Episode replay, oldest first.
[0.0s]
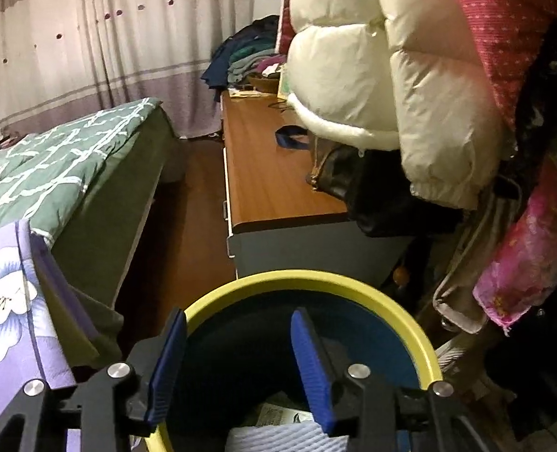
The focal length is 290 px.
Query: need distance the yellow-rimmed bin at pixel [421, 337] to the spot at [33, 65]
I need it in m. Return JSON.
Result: {"estimate_m": 3.479}
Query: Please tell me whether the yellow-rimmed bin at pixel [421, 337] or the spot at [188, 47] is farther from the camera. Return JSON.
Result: {"estimate": "spot at [188, 47]"}
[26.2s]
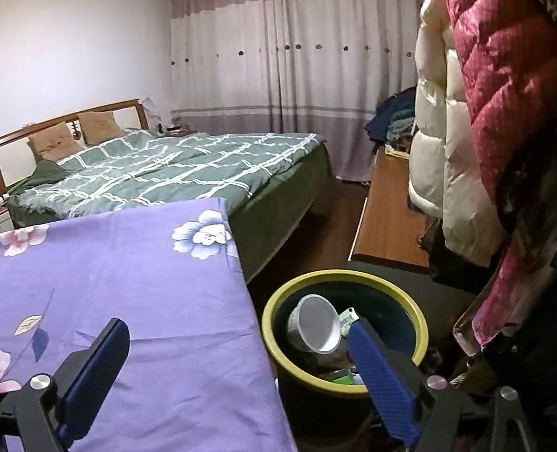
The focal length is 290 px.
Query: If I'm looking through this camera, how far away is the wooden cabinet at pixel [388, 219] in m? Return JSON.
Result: {"estimate_m": 0.937}
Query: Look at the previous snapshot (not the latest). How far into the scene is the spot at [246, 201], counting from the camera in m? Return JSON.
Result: {"estimate_m": 0.626}
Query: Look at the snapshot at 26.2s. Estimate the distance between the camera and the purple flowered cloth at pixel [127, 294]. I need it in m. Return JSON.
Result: {"estimate_m": 0.339}
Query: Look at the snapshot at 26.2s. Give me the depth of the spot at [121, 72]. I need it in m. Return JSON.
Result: {"estimate_m": 2.546}
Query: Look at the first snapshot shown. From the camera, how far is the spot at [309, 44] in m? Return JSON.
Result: {"estimate_m": 0.278}
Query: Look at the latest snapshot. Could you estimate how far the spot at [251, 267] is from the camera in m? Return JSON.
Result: {"estimate_m": 1.206}
